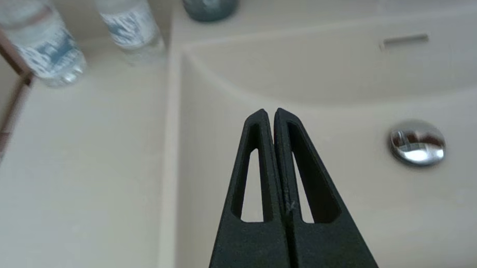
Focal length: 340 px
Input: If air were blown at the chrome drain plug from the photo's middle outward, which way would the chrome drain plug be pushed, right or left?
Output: right
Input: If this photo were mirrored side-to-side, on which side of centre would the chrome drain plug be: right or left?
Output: left
